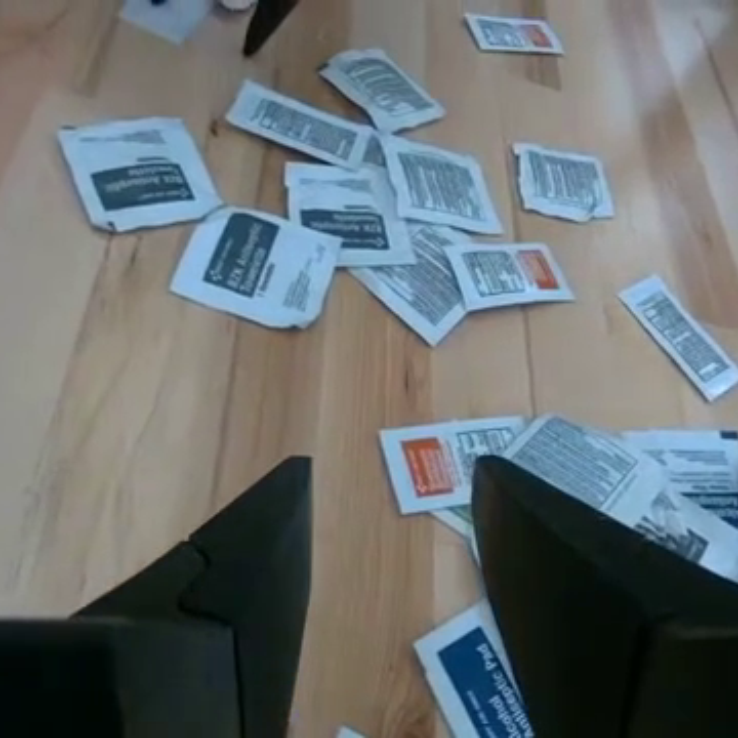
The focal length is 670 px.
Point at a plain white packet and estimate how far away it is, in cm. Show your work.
Pixel: (134, 160)
Edges: (73, 183), (201, 162)
Size in pixels = sqrt((201 - 73)^2 + (183 - 162)^2) = 130 px
True size ≈ 5.2 cm
Depth = focal length * true size / size in pixels = 670 * 5.2 / 130 = 26.8 cm
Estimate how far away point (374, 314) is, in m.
0.27
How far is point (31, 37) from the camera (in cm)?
29.3
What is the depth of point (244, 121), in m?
0.30
